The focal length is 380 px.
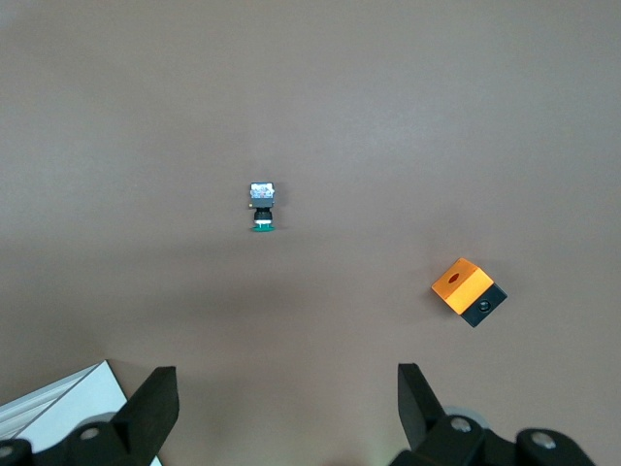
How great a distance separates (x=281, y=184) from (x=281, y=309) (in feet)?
0.694

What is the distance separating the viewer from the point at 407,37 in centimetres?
57.2

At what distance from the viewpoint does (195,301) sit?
647 millimetres

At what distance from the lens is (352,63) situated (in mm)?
580

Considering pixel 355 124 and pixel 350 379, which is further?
pixel 350 379

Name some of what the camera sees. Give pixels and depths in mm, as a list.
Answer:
- table (288, 382): 666 mm

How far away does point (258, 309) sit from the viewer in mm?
647

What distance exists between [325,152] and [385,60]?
6.62 inches

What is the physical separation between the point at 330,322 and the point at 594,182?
48.7 centimetres

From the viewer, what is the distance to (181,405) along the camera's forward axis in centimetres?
67.7

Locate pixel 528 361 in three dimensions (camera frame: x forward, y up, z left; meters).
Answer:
(0.650, -0.222, -0.376)

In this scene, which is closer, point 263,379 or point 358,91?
point 358,91

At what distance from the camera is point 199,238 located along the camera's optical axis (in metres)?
0.630

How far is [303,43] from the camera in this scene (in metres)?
0.577

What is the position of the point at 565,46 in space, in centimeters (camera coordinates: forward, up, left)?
(56.9, 28.8, -38.6)

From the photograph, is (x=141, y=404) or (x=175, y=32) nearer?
(x=141, y=404)

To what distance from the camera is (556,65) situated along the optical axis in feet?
1.880

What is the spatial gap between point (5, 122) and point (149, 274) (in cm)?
33.7
